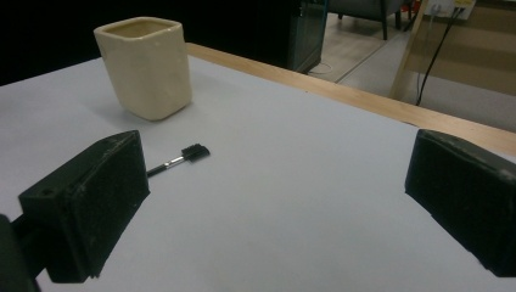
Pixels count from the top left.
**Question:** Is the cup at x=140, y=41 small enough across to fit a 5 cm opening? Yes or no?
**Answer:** no

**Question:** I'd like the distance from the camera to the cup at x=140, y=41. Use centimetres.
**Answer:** I'd estimate 27.8 cm.

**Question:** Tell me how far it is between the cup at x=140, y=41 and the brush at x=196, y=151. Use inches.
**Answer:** Around 5.1 in.

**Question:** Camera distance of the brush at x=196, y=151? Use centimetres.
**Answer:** Roughly 29.6 cm from the viewpoint.

